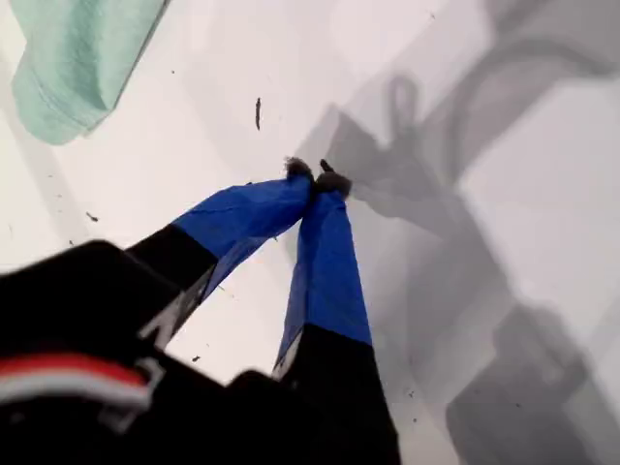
Which is nearest the camera out of the point seen at [77, 57] and pixel [491, 258]? Tell me briefly. Closer: pixel [491, 258]
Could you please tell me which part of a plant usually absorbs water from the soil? The roots
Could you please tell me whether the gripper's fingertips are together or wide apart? The fingertips are close together.
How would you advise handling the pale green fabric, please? Pinch an edge and lift gently
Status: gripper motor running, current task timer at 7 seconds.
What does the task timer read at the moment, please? 7 seconds
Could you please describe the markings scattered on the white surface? Small dark specks and bits
